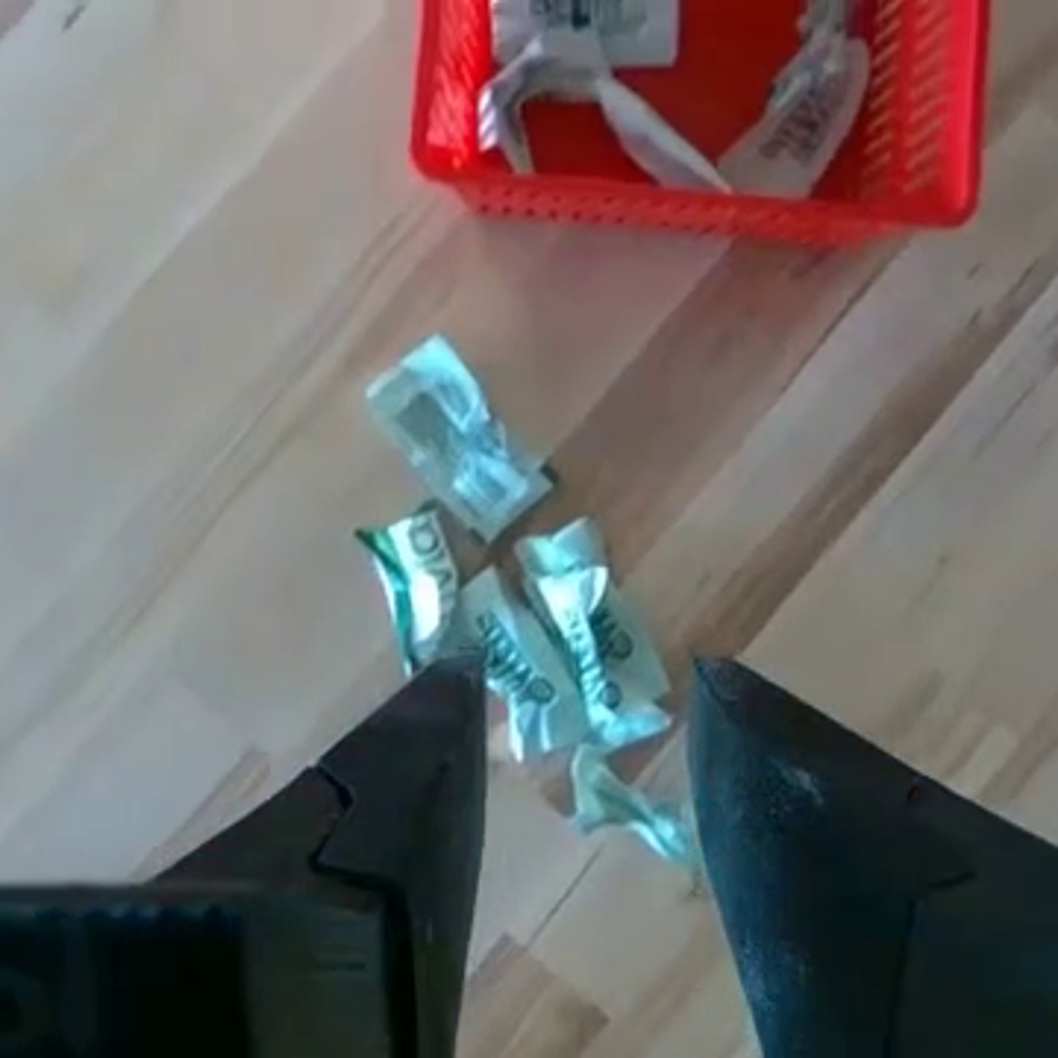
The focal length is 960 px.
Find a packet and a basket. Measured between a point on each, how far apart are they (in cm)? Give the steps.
Packet: pixel (483, 474), depth ≈ 30.0 cm
Basket: pixel (900, 180), depth ≈ 28.2 cm
Gap in the image plane ≈ 15.2 cm
Depth gap = 30.0 - 28.2 = 1.8 cm
Straight-line distance = sqrt(gap in the image plane^2 + depth gap^2) = sqrt(15.2^2 + 1.8^2) = 15.3 cm
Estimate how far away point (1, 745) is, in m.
0.297
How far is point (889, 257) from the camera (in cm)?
30.9
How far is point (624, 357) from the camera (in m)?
0.305
